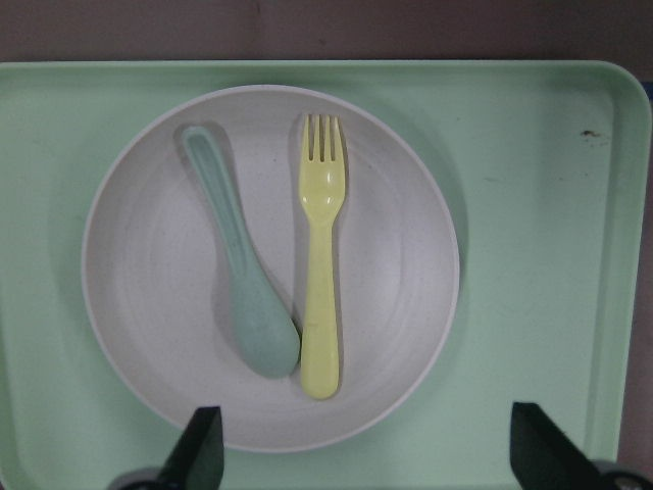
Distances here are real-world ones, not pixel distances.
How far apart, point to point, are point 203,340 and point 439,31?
Approximately 22.0 cm.

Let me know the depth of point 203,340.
Approximately 28.1 cm.

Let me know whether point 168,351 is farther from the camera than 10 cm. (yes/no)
Yes.

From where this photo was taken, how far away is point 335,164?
Approximately 25.5 cm.

